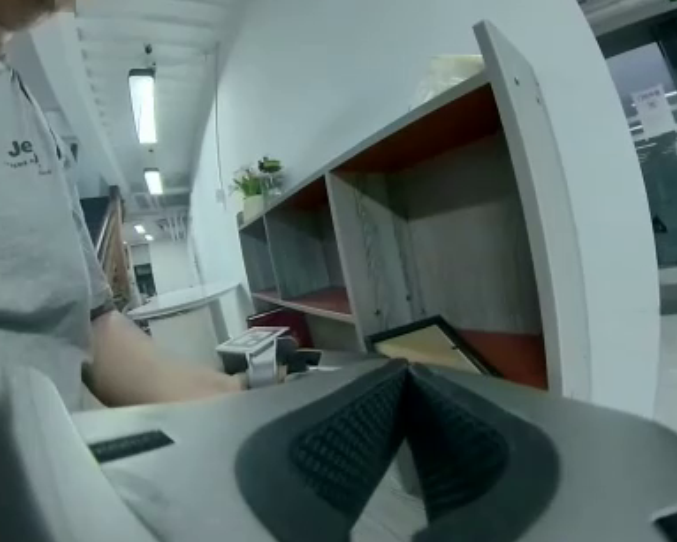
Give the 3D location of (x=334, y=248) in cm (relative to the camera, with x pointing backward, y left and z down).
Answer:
(-63.3, 0.9, -5.3)

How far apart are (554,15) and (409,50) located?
23.4cm

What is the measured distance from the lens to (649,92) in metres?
0.920

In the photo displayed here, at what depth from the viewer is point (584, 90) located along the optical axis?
0.156m

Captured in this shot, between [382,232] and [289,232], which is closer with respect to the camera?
[382,232]

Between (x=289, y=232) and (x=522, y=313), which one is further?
(x=289, y=232)

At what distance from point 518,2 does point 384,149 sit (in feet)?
0.865

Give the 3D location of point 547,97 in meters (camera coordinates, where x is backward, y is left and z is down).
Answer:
(-0.191, -0.220, -0.188)

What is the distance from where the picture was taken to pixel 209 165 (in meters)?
2.091

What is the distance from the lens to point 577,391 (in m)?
0.178

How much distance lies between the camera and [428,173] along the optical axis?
0.356 meters

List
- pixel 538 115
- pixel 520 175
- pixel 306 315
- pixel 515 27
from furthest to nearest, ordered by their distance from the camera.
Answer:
pixel 306 315
pixel 515 27
pixel 538 115
pixel 520 175

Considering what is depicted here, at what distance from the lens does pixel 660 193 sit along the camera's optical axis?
1077 millimetres

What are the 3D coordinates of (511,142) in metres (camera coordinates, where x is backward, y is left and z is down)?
(-0.142, -0.117, -0.088)

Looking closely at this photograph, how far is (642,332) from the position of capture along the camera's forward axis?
0.168 metres

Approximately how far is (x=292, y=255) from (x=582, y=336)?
57.1cm

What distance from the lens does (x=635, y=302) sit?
6.70 inches

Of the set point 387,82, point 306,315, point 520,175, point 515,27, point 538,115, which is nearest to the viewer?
point 520,175

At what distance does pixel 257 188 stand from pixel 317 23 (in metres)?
0.490

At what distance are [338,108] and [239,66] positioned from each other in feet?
3.468

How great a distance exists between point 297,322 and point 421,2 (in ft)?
2.842

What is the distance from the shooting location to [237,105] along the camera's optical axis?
3.886 feet

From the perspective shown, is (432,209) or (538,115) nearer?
(538,115)
